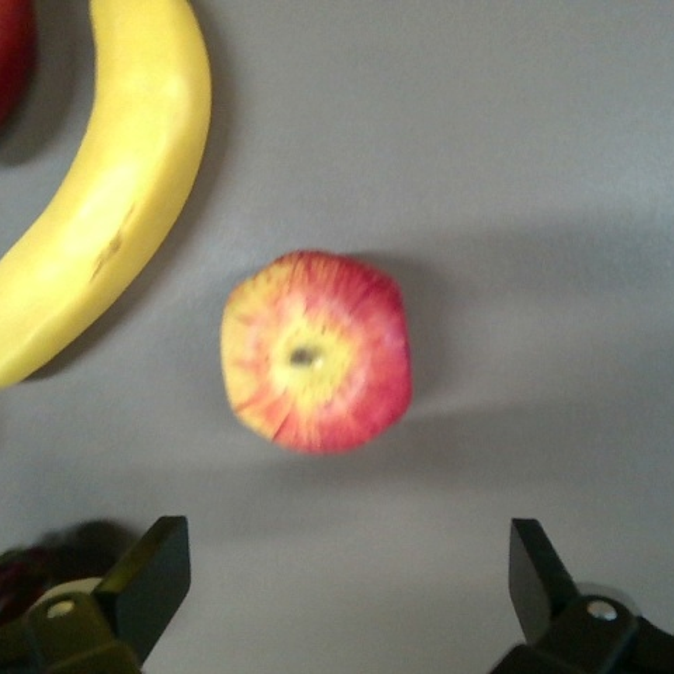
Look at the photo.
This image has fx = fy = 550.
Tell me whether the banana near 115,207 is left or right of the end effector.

The answer is left.

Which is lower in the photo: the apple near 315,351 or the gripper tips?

The gripper tips are lower in the photo.

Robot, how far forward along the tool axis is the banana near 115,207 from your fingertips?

Looks like 1.4 in.

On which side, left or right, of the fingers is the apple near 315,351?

Left, that's it.

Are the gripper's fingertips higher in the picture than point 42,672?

Yes.

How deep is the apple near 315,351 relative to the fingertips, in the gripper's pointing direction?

It's 0.4 in.

